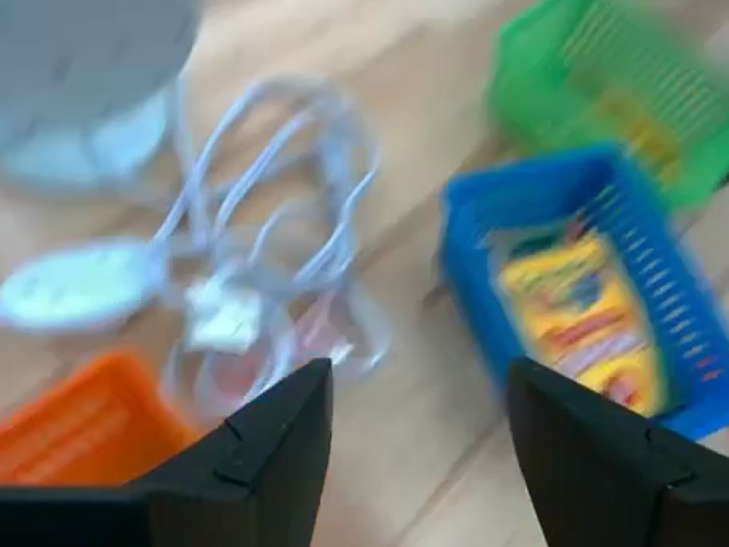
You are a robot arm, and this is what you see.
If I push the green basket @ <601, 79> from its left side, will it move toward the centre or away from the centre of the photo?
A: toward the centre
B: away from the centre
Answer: B
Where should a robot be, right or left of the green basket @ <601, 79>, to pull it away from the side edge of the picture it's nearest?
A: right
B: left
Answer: B
